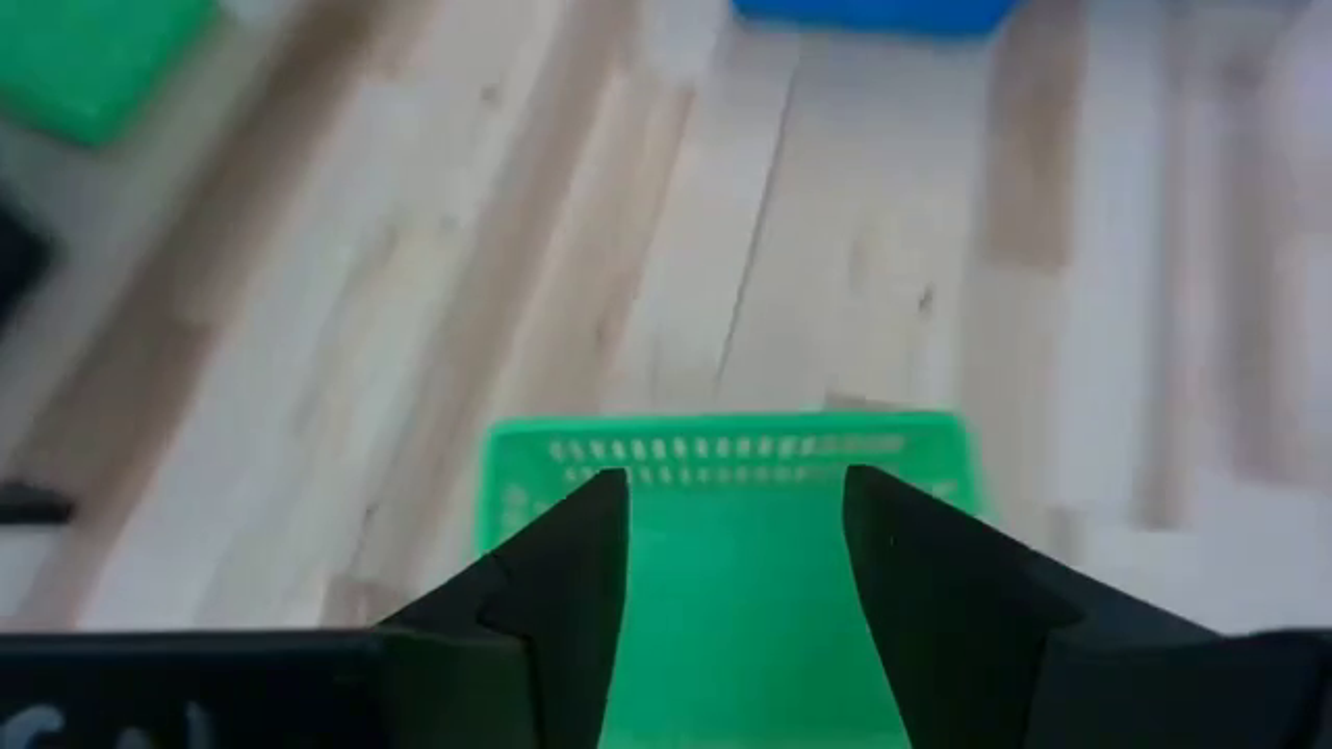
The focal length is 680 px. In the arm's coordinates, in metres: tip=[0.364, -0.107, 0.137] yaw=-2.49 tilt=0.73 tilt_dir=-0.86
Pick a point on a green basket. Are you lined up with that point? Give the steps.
Green basket: at (727, 562)
Going straight down, the gripper lands at: (720, 579)
Offset right in the picture ≈ 0.003 m
Offset up in the picture ≈ 0.005 m
Picture right, in the arm's axes = (cos(yaw), sin(yaw)) = (cos(-2.49), sin(-2.49)) = (-0.795, -0.606)
Picture up, in the arm's axes = (-sin(yaw), cos(yaw)) = (0.606, -0.795)
Move = offset right * picture right + offset up * picture up = 0.003 * (-0.795, -0.606) + 0.005 * (0.606, -0.795) = (0.001, -0.006) m
New position = tip + move = (0.364, -0.107) + (0.001, -0.006) = (0.365, -0.113) m
Length of the move = sqrt(0.001^2 + (-0.006)^2) = 0.006 m
Lined up (within 0.02 m)? 0.006 < 0.02, so yes
